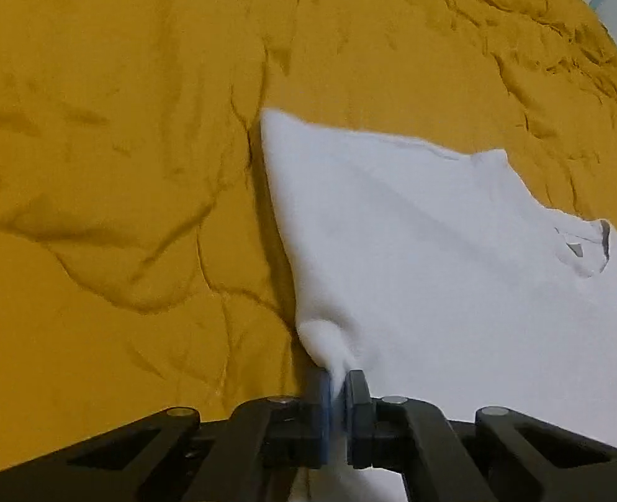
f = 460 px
**Taking the spot at pixel column 15, row 200 as the closer one, how much farther is the spot at pixel column 535, row 241? Tell me briefly.**
Looks like 5.9 in.

**How far from the camera would you say the spot at pixel column 149, row 373 is? Tell me briefly.**
Approximately 5.9 in.

**Check: the spot at pixel column 479, row 40 nearer than 48 in to camera?**
Yes.

**Distance of the spot at pixel column 367, row 297 from the lens? Tell me briefly.**
7.8 in or so.

**What's the range from the camera to the spot at pixel column 212, row 308? Tell me briefly.**
Somewhere near 7.0 in.

